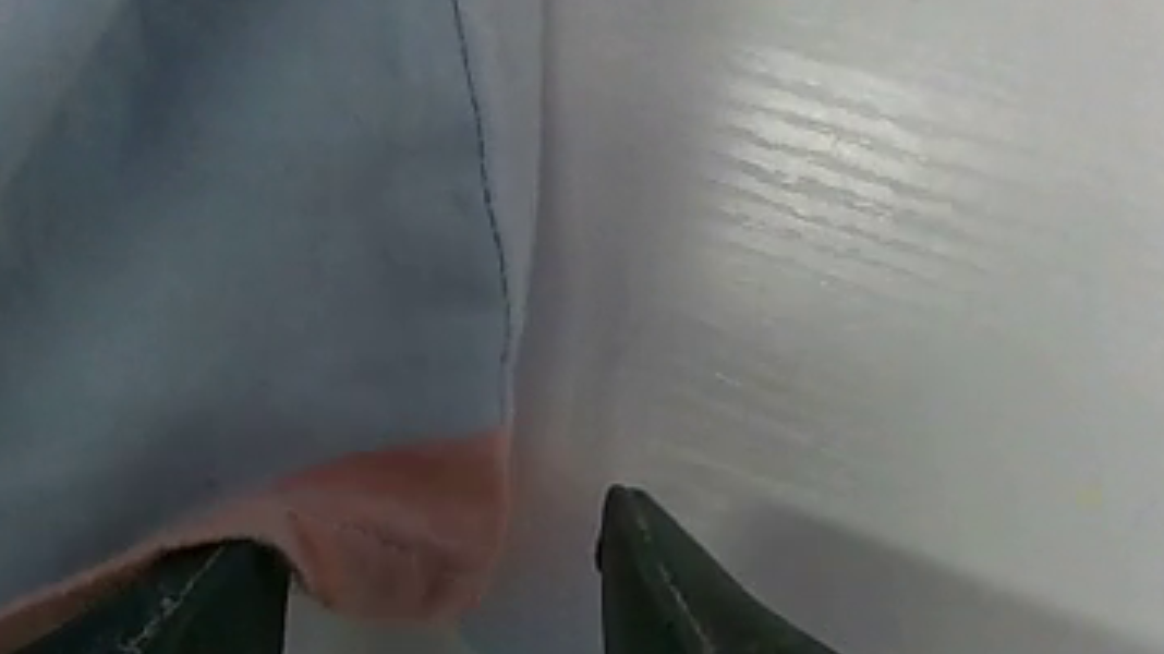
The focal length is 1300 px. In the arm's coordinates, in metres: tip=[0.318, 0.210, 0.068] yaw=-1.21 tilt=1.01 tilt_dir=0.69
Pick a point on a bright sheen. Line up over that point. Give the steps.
Bright sheen: at (835, 132)
Spot straight below the gripper: (551, 508)
Error right in the picture ≈ 0.039 m
Error up in the picture ≈ 0.047 m
Picture right, in the arm's axes = (cos(yaw), sin(yaw)) = (cos(-1.21), sin(-1.21)) = (0.353, -0.936)
Picture up, in the arm's axes = (-sin(yaw), cos(yaw)) = (0.936, 0.353)
Move = error right × picture right + error up × picture up = 0.039 × (0.353, -0.936) + 0.047 × (0.936, 0.353) = (0.058, -0.020) m
Target = tip + move = (0.318, 0.210) + (0.058, -0.020) = (0.376, 0.190) m
Length of the move = √(0.058² + (-0.020)²) = 0.061 m
Already lined up (within 0.02 m)? 0.061 ≥ 0.02, so no
